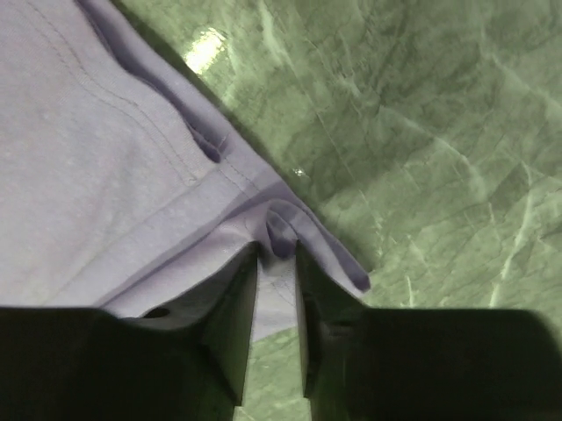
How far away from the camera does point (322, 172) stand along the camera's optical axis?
151 mm

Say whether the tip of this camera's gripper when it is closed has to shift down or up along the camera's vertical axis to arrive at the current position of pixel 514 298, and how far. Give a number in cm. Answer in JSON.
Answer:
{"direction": "down", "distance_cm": 3.1}

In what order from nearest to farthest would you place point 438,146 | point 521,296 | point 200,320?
point 200,320
point 438,146
point 521,296

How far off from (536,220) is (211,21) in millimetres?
162

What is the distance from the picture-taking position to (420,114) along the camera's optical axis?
0.133 m

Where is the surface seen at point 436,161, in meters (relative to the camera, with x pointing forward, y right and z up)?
(0.144, 0.062, 0.020)

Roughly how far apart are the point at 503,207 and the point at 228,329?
13.3cm

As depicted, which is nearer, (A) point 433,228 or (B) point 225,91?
(B) point 225,91

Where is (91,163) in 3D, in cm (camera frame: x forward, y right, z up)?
(15.6, -8.9, 2.1)

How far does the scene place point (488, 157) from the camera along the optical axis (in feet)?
0.462

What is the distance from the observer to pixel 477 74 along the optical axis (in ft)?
0.403

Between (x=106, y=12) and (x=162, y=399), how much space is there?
0.419ft

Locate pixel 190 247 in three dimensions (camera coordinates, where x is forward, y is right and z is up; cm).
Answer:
(18.0, -5.1, -2.0)

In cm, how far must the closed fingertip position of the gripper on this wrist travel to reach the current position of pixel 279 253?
1.5

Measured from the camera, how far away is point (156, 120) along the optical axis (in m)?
0.140

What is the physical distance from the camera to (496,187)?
0.148 metres

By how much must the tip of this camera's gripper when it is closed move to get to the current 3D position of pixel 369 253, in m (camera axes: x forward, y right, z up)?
(0.027, 0.047, -0.005)

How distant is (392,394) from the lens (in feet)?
0.098

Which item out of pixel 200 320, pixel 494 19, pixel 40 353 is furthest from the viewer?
pixel 494 19

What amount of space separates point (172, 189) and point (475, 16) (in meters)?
0.137

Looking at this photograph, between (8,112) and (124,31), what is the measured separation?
2.73 inches

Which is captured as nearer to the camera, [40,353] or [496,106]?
[40,353]

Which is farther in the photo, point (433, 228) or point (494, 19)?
point (433, 228)

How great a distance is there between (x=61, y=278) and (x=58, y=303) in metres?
0.026

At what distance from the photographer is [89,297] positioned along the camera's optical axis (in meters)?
0.215

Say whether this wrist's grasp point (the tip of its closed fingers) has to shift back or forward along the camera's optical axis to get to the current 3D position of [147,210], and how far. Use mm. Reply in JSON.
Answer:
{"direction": "forward", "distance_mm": 20}

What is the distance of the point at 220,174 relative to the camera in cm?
15.4
